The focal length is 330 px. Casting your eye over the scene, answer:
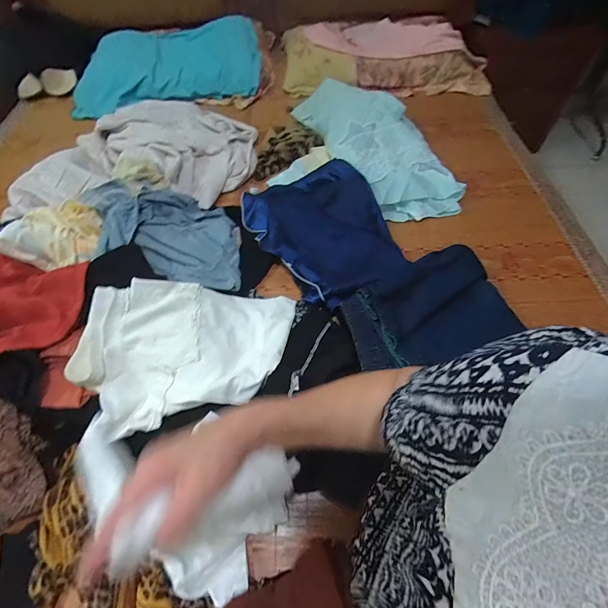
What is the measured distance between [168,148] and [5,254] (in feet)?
1.513

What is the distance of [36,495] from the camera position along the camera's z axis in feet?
1.681

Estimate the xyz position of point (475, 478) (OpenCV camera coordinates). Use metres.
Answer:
(0.107, 0.109, 0.207)

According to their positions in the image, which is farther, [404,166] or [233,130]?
[233,130]

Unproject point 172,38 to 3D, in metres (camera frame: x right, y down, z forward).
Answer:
(-0.473, -0.952, 1.193)

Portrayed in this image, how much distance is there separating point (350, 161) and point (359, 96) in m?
0.208

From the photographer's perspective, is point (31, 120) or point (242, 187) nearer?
point (242, 187)

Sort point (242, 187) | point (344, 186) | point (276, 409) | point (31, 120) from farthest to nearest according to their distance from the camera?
point (31, 120) > point (242, 187) > point (344, 186) > point (276, 409)

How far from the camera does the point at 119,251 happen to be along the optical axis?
658mm

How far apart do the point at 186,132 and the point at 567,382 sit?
112.1 cm

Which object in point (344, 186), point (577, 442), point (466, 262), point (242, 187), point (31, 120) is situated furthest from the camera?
point (31, 120)

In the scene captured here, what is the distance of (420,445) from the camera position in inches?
9.98

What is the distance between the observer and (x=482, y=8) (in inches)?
49.97

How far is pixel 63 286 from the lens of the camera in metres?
0.613

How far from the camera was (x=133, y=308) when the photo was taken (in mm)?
598

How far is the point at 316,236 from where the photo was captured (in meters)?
0.777

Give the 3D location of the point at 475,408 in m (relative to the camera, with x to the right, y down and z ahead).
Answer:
(0.105, 0.064, 0.203)

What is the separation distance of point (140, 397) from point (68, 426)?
0.453 feet

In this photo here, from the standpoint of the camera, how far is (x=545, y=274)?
0.768m

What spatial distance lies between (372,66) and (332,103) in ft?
1.162

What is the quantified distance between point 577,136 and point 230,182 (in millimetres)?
1787

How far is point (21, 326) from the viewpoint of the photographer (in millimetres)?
570

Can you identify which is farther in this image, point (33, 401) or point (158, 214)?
point (158, 214)
